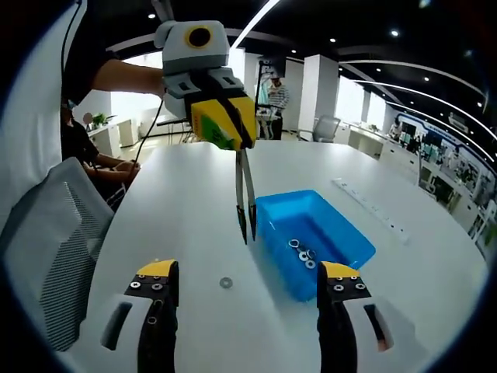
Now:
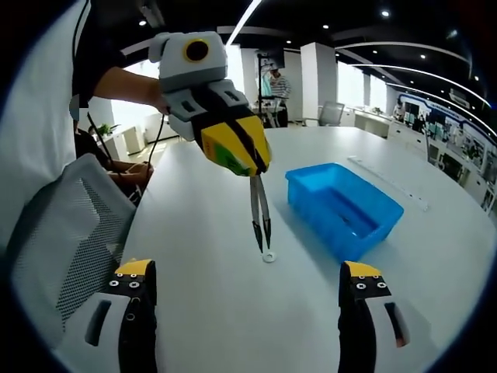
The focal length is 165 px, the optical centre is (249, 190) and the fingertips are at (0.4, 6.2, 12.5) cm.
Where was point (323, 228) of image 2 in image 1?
[284, 262]
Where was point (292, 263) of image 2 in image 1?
[248, 292]
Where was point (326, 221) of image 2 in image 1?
[287, 258]
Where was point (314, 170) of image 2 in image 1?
[287, 197]
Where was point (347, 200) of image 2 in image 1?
[320, 231]
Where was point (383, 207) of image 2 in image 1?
[354, 243]
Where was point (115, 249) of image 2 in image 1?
[93, 249]
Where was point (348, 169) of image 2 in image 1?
[323, 199]
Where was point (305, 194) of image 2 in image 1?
[272, 225]
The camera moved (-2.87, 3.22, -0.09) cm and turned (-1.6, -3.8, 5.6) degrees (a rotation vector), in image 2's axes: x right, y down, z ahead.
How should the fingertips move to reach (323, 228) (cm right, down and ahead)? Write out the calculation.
Same point in image 1: (284, 262)
Lens distortion: too large to triangulate
Depth by eye ≈ 19.0 cm
Right of the camera ≈ 9.4 cm
Down from the camera ≈ 4.8 cm
Offset = (right, down, depth) − fingertips = (9.4, 4.8, 19.0) − (0.4, 6.2, 12.5) = (9.0, -1.4, 6.5) cm
If I closed now, would that point be between the fingertips? no
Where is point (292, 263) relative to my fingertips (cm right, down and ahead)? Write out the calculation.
Same point in image 1: (248, 292)
Lens distortion: too large to triangulate
Depth by eye ≈ 17.4 cm
Right of the camera ≈ 5.0 cm
Down from the camera ≈ 8.6 cm
Offset = (right, down, depth) − fingertips = (5.0, 8.6, 17.4) − (0.4, 6.2, 12.5) = (4.6, 2.4, 4.9) cm
If I closed now, would that point be between the fingertips? no
